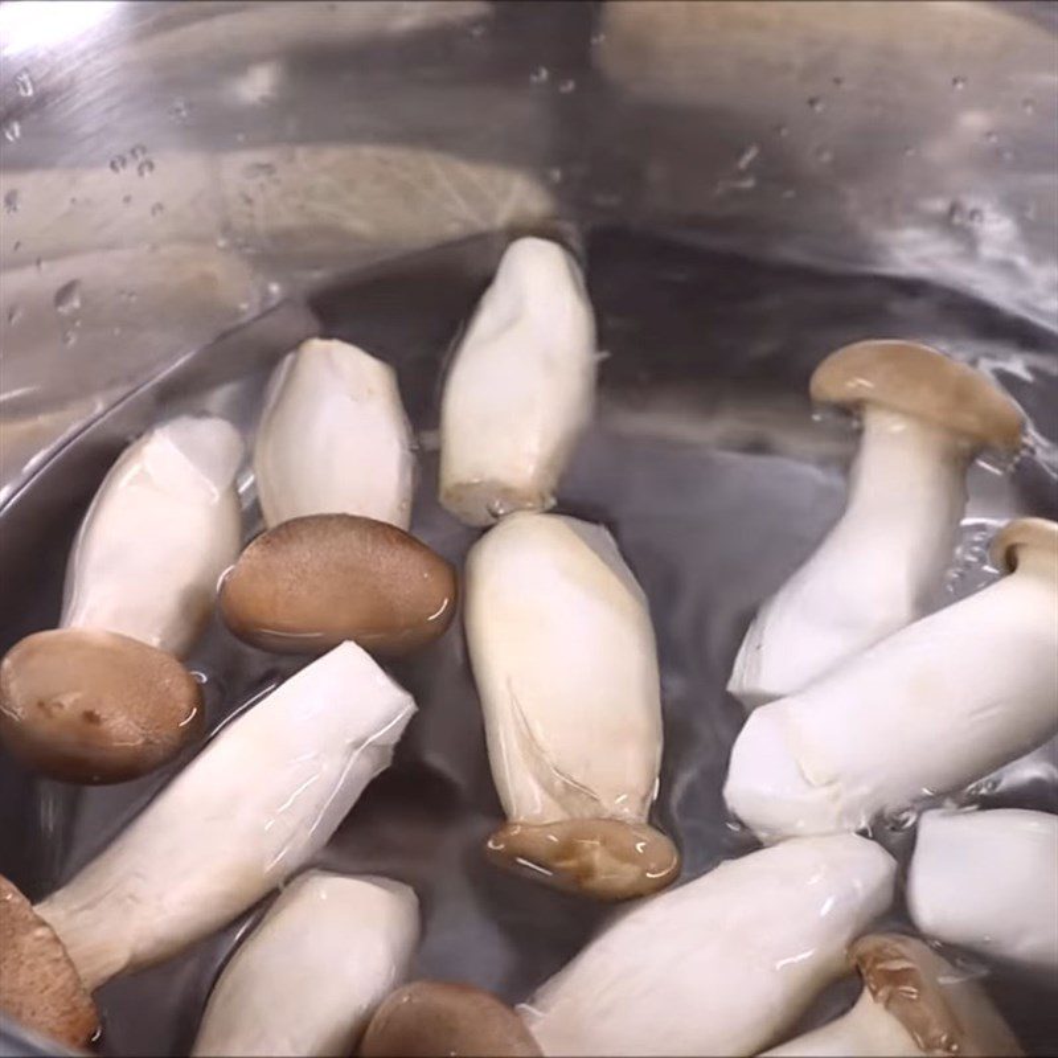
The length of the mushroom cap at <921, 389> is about 2 inches.
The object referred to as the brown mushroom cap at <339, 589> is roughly 2 inches long.
